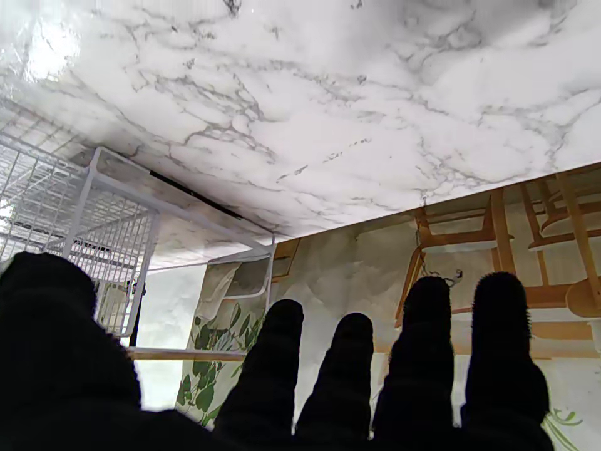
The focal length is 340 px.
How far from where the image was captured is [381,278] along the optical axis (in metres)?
0.629

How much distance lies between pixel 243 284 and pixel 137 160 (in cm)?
66.4

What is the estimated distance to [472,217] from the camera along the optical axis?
56.3cm

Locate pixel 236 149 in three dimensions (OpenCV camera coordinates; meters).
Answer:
(-0.056, -0.067, 0.313)

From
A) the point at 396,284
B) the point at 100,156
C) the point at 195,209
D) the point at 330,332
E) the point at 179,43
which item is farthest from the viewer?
the point at 330,332

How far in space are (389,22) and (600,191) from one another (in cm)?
47.2

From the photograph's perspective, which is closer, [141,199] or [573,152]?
[573,152]

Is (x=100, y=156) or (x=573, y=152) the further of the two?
(x=100, y=156)

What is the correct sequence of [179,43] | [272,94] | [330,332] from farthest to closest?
[330,332], [272,94], [179,43]

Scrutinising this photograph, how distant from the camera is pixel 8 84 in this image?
25.8cm

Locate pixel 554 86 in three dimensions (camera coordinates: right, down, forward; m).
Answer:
(0.162, -0.088, 0.209)

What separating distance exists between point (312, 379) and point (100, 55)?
581mm

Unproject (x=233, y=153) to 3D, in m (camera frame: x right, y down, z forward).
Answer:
(-0.060, -0.065, 0.318)

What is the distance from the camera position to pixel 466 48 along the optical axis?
0.630 feet

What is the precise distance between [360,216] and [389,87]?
22.2 cm

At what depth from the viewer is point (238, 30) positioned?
19.8 centimetres

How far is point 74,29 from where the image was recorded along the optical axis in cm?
20.8

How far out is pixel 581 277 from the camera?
1.349 feet

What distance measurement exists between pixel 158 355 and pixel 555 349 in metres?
0.454

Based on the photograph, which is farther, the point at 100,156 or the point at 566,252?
the point at 566,252

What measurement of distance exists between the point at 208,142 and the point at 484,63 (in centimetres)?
21.8

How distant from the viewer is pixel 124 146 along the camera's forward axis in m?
0.324

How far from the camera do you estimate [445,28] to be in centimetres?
18.2
